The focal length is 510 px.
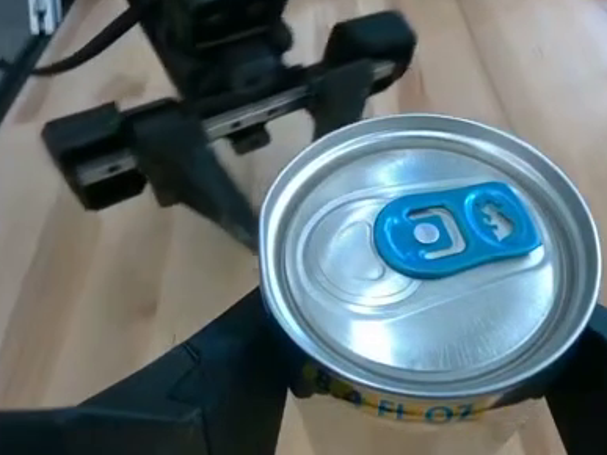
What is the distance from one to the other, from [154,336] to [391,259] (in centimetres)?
22.1

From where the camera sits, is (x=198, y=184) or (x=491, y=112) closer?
(x=198, y=184)

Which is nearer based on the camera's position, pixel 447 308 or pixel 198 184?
pixel 447 308

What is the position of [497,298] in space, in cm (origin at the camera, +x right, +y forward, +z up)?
(3.1, 7.9, -1.2)

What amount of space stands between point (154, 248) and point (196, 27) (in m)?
0.143

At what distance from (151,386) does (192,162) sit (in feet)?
0.578

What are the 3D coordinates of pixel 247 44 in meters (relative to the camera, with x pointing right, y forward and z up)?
(-0.026, 0.247, 0.087)

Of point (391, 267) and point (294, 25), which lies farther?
point (294, 25)

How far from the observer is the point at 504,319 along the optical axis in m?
0.077

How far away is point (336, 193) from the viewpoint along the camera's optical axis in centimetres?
9.3

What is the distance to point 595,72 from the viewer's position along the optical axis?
0.399m

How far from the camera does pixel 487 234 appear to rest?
8.4 cm

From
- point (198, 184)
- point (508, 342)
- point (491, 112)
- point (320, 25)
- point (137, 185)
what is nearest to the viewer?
point (508, 342)

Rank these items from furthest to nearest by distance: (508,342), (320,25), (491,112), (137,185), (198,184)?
(320,25) > (491,112) > (137,185) > (198,184) > (508,342)

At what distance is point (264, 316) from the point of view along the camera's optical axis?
88 millimetres

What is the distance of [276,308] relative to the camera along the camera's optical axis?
0.081 meters

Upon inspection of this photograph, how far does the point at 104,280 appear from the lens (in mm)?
305

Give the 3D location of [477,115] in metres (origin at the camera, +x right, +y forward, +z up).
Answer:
(0.133, 0.374, 0.086)

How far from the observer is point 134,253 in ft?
1.032

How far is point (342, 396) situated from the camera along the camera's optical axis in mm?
79
